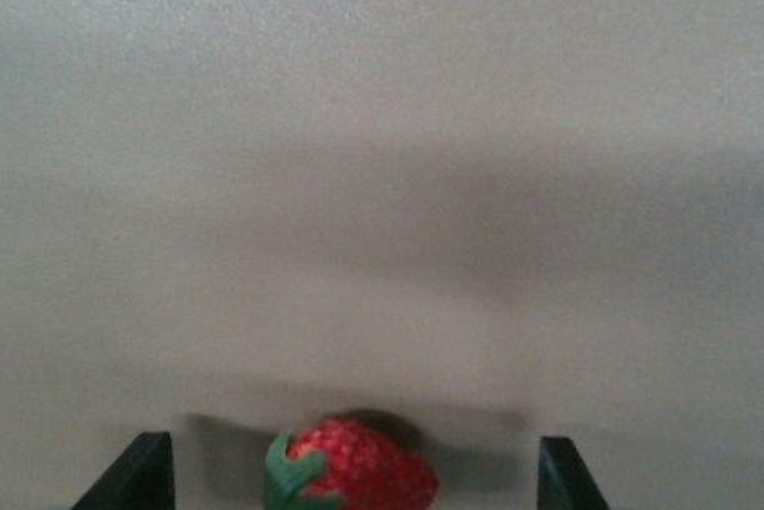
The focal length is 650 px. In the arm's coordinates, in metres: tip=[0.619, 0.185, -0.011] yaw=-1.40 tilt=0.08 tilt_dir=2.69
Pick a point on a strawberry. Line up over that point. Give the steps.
Strawberry: at (346, 489)
Where the gripper would land: (362, 452)
Gap right in the image ≈ 0.001 m
Gap up in the image ≈ 0.009 m (measured in the arm's xy plane; from this camera angle, the point appears below the landing spot)
Image right, in the arm's axes = (cos(yaw), sin(yaw)) = (cos(-1.40), sin(-1.40)) = (0.170, -0.985)
Image up, in the arm's axes = (-sin(yaw), cos(yaw)) = (0.985, 0.170)
Move = gap right * image right + gap up * image up = 0.001 * (0.170, -0.985) + 0.009 * (0.985, 0.170) = (0.009, 0.001) m
New position = tip + move = (0.619, 0.185) + (0.009, 0.001) = (0.628, 0.186) m
Length of the move = sqrt(0.009^2 + 0.001^2) = 0.009 m
Lined up already (within 0.02 m)? 0.009 < 0.02, so yes
